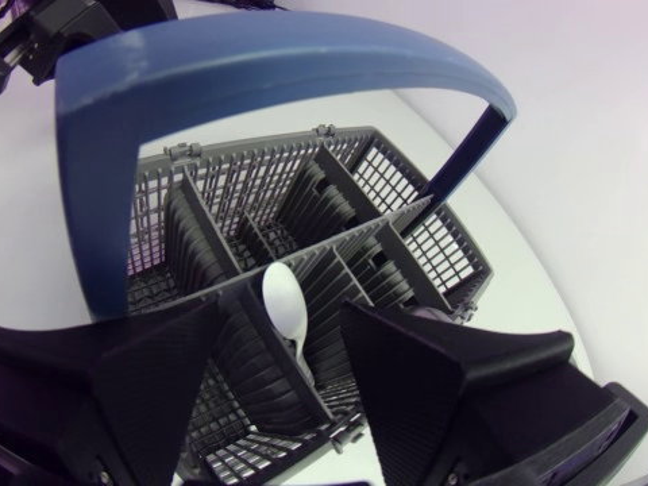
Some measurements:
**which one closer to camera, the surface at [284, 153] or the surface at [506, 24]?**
The surface at [284, 153].

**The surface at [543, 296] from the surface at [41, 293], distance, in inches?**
28.2 inches.

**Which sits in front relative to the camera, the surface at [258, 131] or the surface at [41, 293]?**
The surface at [41, 293].

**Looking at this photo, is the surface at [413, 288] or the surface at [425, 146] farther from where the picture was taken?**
The surface at [425, 146].

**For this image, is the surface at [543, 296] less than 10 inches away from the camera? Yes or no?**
No.

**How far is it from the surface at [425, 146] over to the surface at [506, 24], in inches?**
13.0 inches.

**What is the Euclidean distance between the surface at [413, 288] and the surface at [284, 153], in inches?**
5.1 inches.

